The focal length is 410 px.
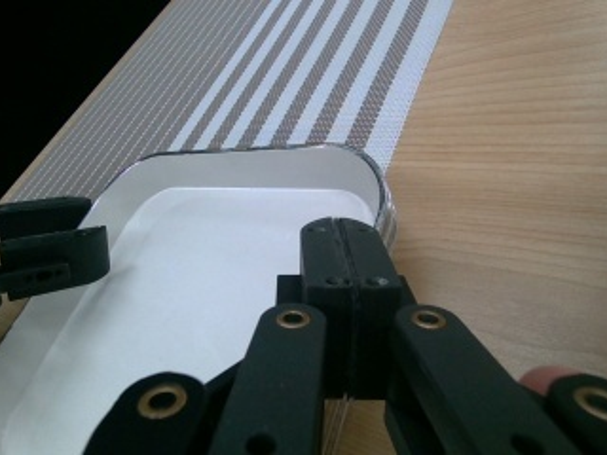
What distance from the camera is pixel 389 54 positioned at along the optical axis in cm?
22.1

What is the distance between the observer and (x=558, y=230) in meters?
0.131

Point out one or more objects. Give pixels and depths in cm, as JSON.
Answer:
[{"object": "tray", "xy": [205, 275], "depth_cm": 17.6}]

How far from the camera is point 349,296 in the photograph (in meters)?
0.078

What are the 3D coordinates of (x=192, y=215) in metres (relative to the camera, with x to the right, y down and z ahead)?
(-0.054, -0.006, 0.201)

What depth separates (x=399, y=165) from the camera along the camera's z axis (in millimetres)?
174

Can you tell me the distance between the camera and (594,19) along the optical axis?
0.175 m

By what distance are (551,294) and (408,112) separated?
0.338ft

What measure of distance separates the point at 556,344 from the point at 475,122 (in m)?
0.095

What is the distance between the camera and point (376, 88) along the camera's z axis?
0.687 feet

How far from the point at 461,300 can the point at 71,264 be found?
15.1 cm

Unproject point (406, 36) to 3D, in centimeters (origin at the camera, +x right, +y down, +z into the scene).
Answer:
(5.6, -10.4, 22.4)

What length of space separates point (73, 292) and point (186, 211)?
6.6 centimetres

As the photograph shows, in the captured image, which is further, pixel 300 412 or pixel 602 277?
pixel 602 277

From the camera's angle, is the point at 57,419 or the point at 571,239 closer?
the point at 571,239

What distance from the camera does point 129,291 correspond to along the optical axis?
0.619 ft

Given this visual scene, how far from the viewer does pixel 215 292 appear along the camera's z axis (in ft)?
0.555

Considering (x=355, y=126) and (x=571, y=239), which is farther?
(x=355, y=126)
